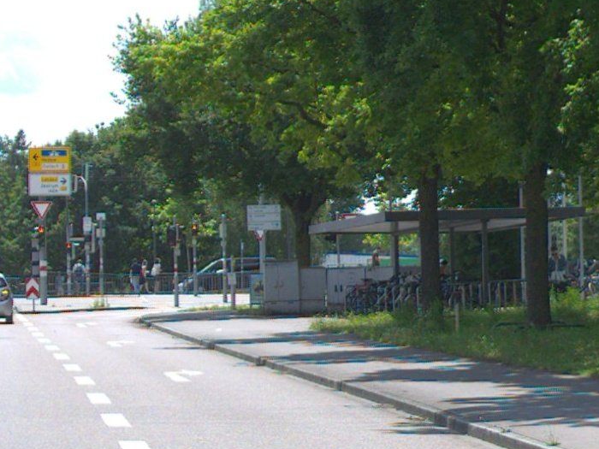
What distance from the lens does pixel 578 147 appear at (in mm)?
45538

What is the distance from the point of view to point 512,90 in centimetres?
4816

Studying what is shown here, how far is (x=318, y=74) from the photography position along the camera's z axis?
65315 millimetres

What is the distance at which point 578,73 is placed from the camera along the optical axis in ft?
156

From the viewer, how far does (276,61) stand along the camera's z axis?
66230 millimetres

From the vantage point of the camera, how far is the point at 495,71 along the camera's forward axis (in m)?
46.6
